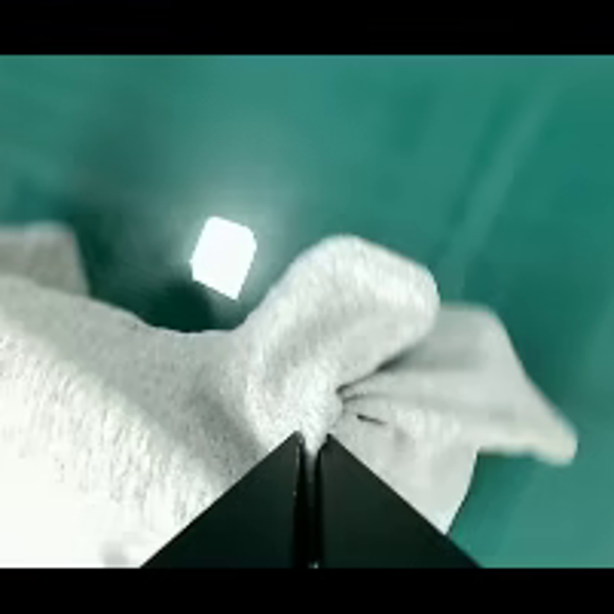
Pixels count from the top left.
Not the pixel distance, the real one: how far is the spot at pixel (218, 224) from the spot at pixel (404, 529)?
Roughly 28.3 centimeters in a straight line.
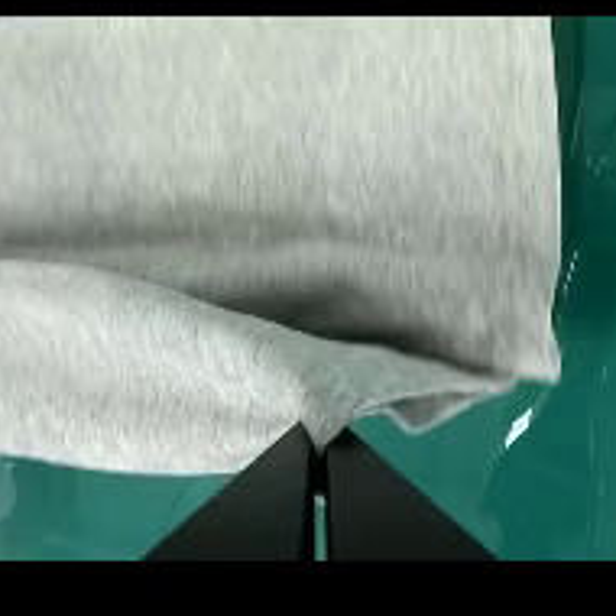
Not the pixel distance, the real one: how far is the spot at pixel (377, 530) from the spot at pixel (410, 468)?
Roughly 18.4 centimeters in a straight line.
